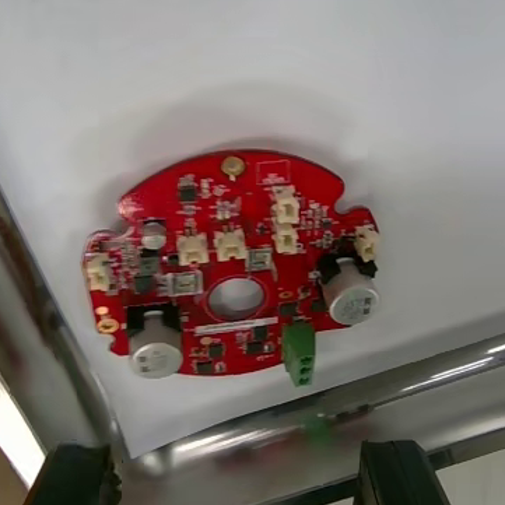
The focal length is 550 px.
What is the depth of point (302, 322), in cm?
18.9
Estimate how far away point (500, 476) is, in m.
0.254
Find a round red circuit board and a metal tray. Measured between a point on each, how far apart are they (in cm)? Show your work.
Round red circuit board: at (232, 280), depth ≈ 17.7 cm
Metal tray: at (383, 395), depth ≈ 20.8 cm
Difference in the image plane ≈ 7.4 cm
Depth difference = 20.8 − 17.7 = 3.1 cm
Distance = √(difference in the image plane² + depth difference²) = √(7.4² + 3.1²) = 8.0 cm
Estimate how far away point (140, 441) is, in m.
0.205
